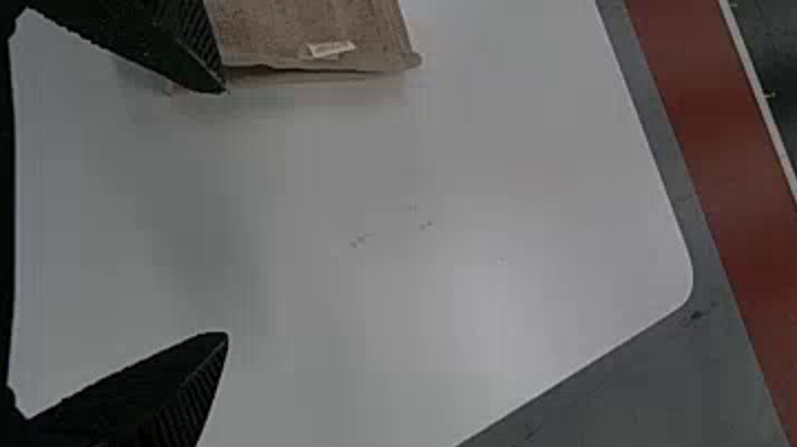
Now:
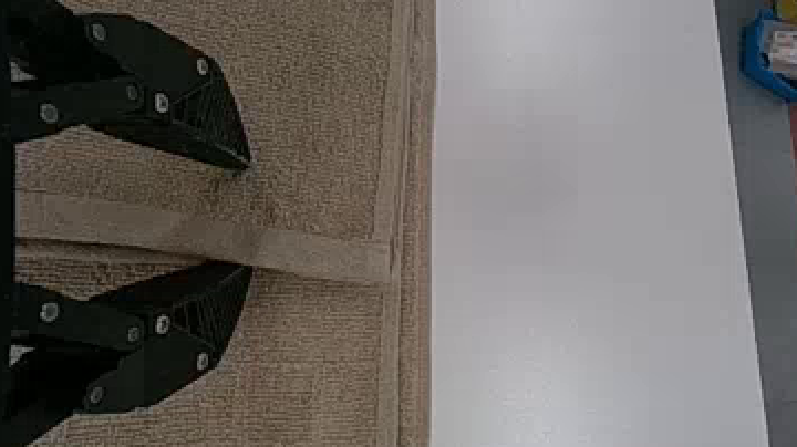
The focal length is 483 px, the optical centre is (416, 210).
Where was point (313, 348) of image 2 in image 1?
out of view
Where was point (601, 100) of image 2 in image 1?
out of view
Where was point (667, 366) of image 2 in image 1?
[544, 11]
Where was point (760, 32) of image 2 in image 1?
out of view
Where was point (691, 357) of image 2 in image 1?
[558, 7]
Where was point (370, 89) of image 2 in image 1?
out of view
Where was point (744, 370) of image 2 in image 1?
[593, 17]
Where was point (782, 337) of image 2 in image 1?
[653, 157]
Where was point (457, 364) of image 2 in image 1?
[413, 0]
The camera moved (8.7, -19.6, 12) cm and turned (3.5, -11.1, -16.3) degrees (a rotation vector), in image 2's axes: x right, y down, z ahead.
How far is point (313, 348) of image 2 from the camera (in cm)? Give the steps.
Same point in image 1: out of view, so can't triangulate
Estimated depth ≈ 20.4 cm
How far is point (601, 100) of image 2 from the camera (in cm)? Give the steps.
Same point in image 1: out of view, so can't triangulate
Estimated depth ≈ 29.9 cm
